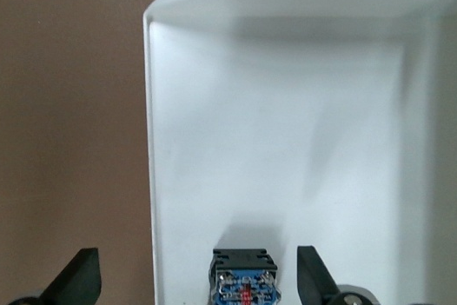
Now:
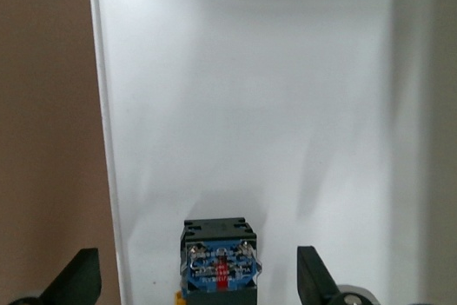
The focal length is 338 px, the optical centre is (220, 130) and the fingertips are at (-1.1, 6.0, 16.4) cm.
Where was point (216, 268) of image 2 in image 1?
[241, 294]
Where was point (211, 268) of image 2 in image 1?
[237, 293]
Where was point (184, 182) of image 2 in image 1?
[214, 216]
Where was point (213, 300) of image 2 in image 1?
out of view
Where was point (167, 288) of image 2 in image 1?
out of view
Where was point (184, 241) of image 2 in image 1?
[214, 268]
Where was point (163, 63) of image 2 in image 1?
[201, 113]
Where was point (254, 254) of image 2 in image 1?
[274, 283]
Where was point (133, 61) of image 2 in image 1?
[176, 111]
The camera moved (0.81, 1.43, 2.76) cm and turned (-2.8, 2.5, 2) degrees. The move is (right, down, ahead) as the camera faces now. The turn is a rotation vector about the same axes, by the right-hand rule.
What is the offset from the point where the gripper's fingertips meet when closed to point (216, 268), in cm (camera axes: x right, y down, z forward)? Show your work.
Same point in image 1: (241, 294)
Lens distortion: small
With the camera's turn undone = (241, 294) rotated by (2.8, -2.5, -2) degrees = (231, 273)
Disparity in x = 231 - 216 = 15 px
Pixels from centre = 231 - 220 = 11 px
Depth = (focal length * move right - pixels from centre * move ahead) / disparity = (338 * 0.81 - 11 * 2.76) / 15 = (273.78 - 30.36) / 15 = 243.42 / 15 = 16.2 cm
Right of the camera = (x - centre x) * depth / focal length = (216 - 220) * 16.2 / 338 = -0.2 cm
Down from the camera = (y - centre y) * depth / focal length = (268 - 130) * 16.2 / 338 = 6.6 cm
From the fingertips = (right, down, depth) - fingertips = (-0.2, 6.6, 16.2) - (-1.1, 6.0, 16.4) = (0.9, 0.6, -0.2) cm
Between the fingers? yes
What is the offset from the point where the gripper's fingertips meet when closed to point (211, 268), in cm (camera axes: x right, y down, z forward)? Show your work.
Same point in image 1: (237, 293)
Lens distortion: small
With the camera's turn undone = (237, 293) rotated by (2.8, -2.5, -2) degrees = (227, 272)
Disparity in x = 227 - 211 = 16 px
Pixels from centre = 227 - 220 = 7 px
Depth = (focal length * move right - pixels from centre * move ahead) / disparity = (338 * 0.81 - 7 * 2.76) / 16 = (273.78 - 19.32) / 16 = 254.46 / 16 = 15.9 cm
Right of the camera = (x - centre x) * depth / focal length = (211 - 220) * 15.9 / 338 = -0.4 cm
Down from the camera = (y - centre y) * depth / focal length = (268 - 130) * 15.9 / 338 = 6.5 cm
From the fingertips = (right, down, depth) - fingertips = (-0.4, 6.5, 15.9) - (-1.1, 6.0, 16.4) = (0.7, 0.5, -0.5) cm
Between the fingers? yes
